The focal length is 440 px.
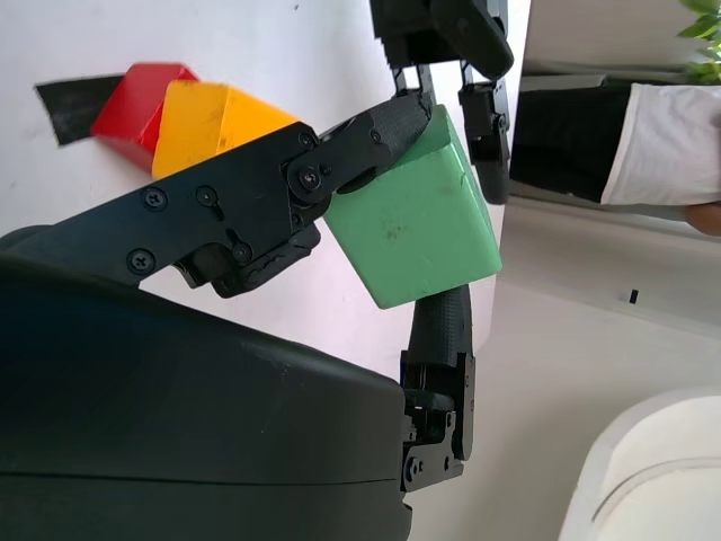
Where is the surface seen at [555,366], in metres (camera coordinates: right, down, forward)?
(0.531, 0.270, 1.259)

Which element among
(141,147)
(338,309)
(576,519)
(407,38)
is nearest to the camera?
(141,147)

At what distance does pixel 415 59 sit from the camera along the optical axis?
26.9 cm

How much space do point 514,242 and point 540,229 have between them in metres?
0.28

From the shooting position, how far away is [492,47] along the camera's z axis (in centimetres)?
20.7

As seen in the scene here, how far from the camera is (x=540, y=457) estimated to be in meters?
1.00

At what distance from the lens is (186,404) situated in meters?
0.06

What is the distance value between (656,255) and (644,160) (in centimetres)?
109.0

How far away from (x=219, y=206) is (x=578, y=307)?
165.7 centimetres

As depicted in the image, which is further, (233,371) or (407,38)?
(407,38)

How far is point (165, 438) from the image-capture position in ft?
0.18

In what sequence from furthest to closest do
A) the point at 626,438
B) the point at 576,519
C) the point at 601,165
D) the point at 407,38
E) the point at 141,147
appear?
the point at 601,165, the point at 626,438, the point at 576,519, the point at 407,38, the point at 141,147

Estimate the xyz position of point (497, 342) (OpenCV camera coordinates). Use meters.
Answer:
(0.393, 0.216, 1.365)

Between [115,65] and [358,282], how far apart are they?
0.31m

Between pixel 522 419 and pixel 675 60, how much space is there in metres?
2.15

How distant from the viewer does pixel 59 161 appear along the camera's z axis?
226mm

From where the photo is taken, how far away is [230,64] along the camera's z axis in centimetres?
29.0

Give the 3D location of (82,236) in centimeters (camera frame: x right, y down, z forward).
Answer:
(-4.2, -0.5, 6.5)

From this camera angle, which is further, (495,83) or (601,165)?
(601,165)

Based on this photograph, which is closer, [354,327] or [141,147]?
[141,147]

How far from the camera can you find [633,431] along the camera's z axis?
848 millimetres

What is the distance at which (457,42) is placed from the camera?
0.21 metres

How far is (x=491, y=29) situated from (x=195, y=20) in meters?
0.18
